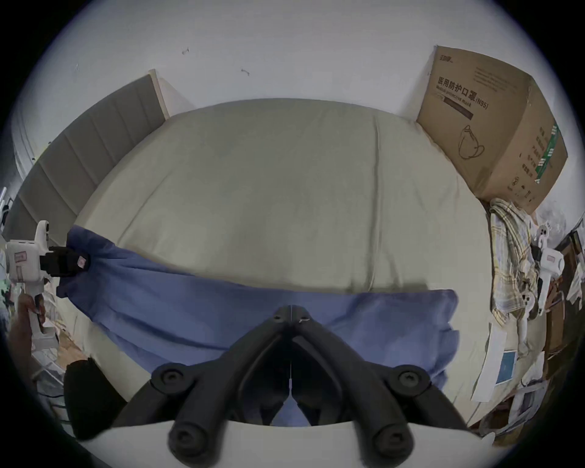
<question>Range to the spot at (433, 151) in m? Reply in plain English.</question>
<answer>In this image, the depth of the spot at (433, 151) is roughly 0.446 m.</answer>
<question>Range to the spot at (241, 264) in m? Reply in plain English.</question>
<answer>In this image, the depth of the spot at (241, 264) is roughly 0.232 m.</answer>
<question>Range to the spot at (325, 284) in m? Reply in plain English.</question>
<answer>In this image, the depth of the spot at (325, 284) is roughly 0.216 m.</answer>
